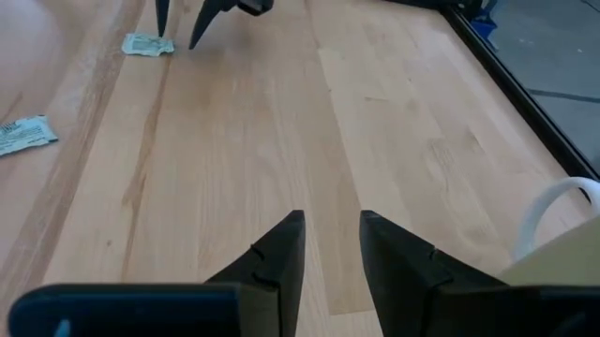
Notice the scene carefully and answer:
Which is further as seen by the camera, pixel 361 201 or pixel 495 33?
pixel 495 33

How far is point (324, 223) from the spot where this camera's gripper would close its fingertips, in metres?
0.16

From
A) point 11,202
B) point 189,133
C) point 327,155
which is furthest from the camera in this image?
point 327,155

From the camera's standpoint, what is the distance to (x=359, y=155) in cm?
32.1

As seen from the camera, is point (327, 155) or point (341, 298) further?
point (327, 155)

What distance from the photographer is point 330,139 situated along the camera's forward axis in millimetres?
325

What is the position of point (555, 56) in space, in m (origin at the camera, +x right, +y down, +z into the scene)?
(2.313, -1.037, 2.748)

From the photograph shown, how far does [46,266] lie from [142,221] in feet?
0.20

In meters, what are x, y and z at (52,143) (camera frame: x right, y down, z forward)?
(-0.206, -0.022, 0.249)

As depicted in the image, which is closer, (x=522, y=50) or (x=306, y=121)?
(x=306, y=121)

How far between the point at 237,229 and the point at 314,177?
0.293 feet

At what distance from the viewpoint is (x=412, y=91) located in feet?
1.38

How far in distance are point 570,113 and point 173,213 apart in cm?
293.3

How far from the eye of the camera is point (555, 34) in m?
3.08

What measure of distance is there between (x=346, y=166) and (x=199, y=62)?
0.690ft

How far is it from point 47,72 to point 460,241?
42.9cm

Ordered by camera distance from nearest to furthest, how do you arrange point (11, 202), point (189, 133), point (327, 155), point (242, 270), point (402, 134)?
point (242, 270) < point (11, 202) < point (189, 133) < point (327, 155) < point (402, 134)

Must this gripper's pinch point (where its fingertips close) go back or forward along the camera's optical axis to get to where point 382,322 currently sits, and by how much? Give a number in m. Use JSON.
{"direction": "back", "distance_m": 0.024}

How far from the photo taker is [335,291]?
0.752 feet

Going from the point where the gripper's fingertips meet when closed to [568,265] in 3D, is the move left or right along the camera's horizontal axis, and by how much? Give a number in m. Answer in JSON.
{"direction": "right", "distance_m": 0.147}

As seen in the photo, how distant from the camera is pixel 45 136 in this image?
248mm

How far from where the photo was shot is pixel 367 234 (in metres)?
0.10

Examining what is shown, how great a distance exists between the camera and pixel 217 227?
238 mm

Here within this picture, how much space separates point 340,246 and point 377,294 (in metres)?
0.17

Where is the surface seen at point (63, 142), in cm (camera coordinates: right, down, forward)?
(-19.9, -2.3, 25.2)

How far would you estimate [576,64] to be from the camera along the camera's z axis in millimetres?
2735

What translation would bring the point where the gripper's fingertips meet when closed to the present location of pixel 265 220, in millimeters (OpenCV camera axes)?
(-40, 23, 143)
